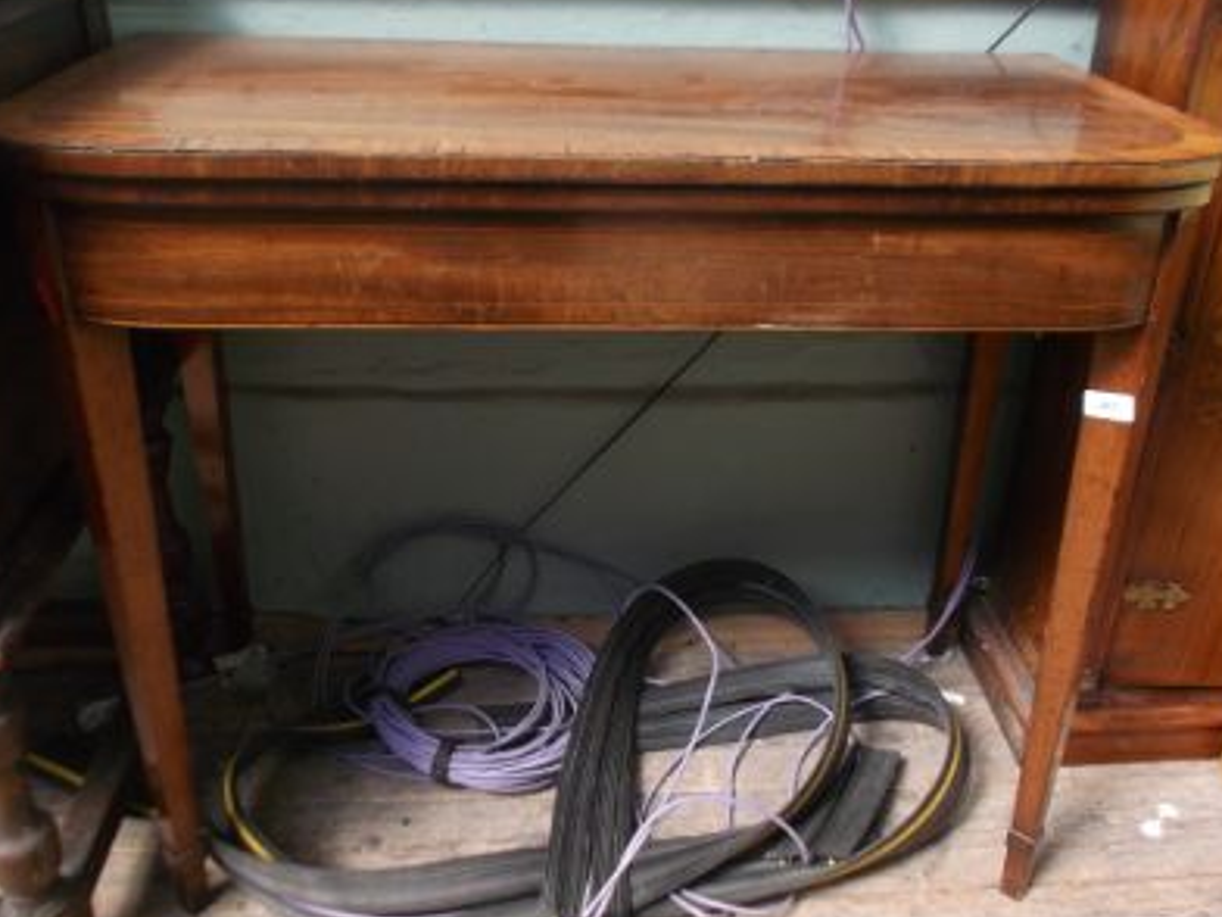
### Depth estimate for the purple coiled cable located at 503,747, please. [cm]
159.7 cm.

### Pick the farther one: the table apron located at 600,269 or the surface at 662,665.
The surface at 662,665.

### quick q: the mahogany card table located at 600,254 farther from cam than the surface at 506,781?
No.

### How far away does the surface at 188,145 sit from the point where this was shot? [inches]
43.0 in.

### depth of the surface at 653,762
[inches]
63.3 in.

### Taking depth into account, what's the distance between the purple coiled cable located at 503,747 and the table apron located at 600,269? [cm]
62.8 cm.

